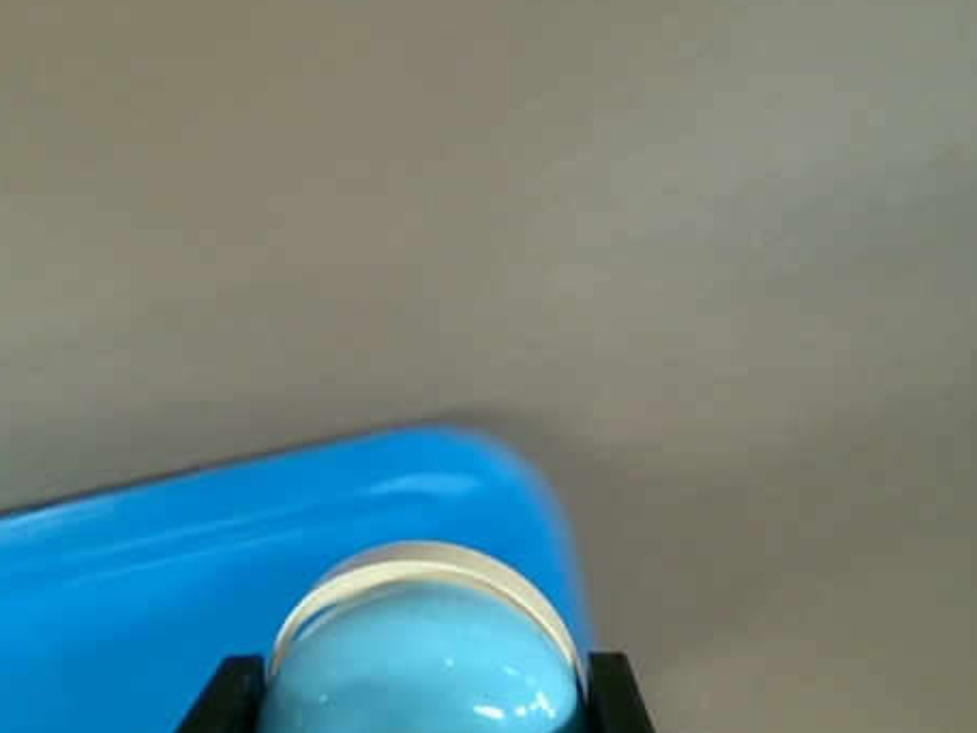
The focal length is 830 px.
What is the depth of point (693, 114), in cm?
23.2
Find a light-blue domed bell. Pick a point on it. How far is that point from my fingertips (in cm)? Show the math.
Where the fingertips would meet: pixel (424, 689), depth ≈ 16.4 cm
Light-blue domed bell: pixel (425, 729), depth ≈ 12.5 cm
Ahead = object depth - fingertip depth = 12.5 - 16.4 = -3.9 cm
Right of the fingertips ≈ 0.3 cm
Down from the fingertips ≈ -0.8 cm
Straight-line distance = √(ahead² + right² + down²) = √((-3.9)² + 0.3² + (-0.8)²) = 4.0 cm
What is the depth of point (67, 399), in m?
0.23
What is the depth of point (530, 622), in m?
0.14
